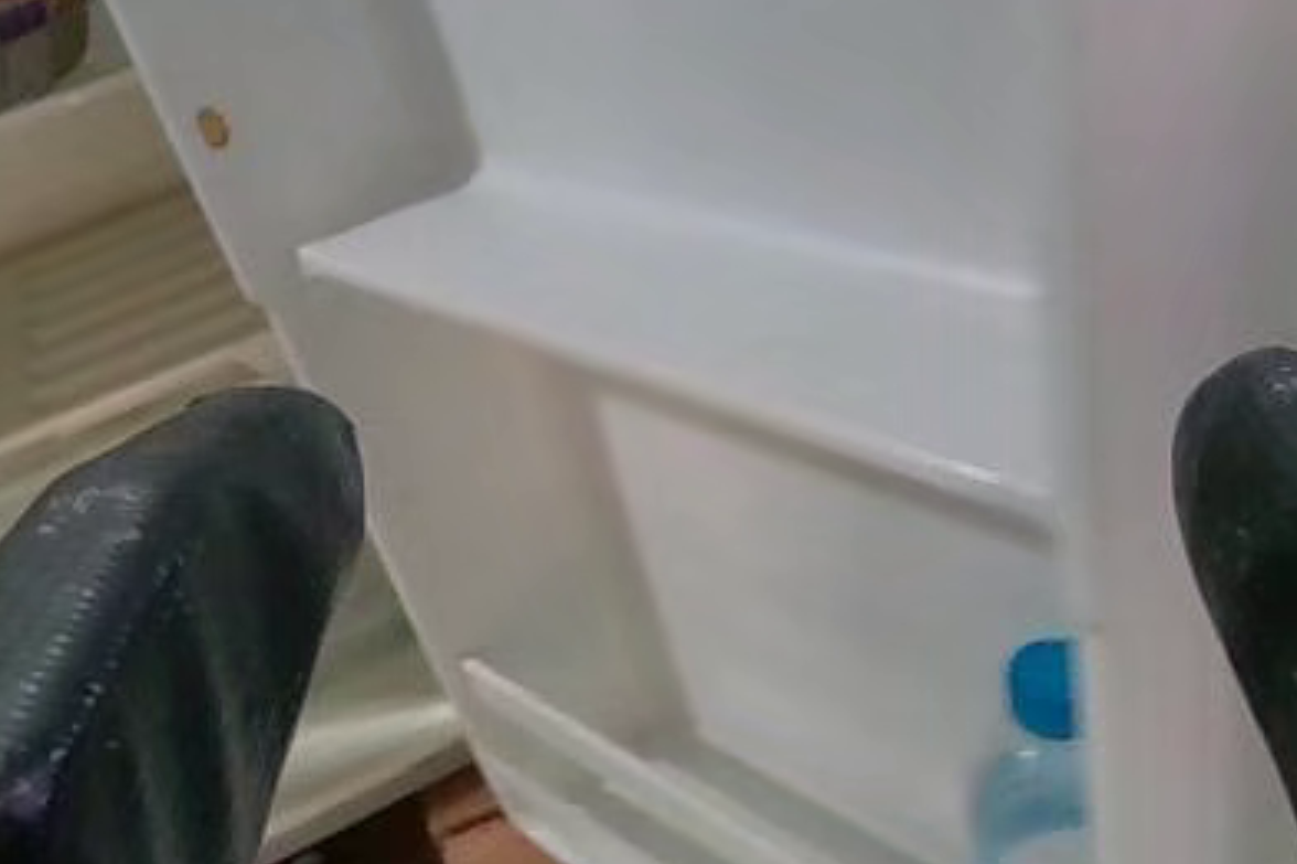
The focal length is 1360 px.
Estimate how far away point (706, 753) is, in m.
0.64
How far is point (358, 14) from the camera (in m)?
0.47
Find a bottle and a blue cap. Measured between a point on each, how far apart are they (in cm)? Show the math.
Bottle: pixel (1030, 796), depth ≈ 42.4 cm
Blue cap: pixel (1037, 713), depth ≈ 39.2 cm
Difference across the image ≈ 3.5 cm
Depth difference = 42.4 - 39.2 = 3.2 cm
Distance = √(difference across the image² + depth difference²) = √(3.5² + 3.2²) = 4.7 cm
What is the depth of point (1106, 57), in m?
0.21
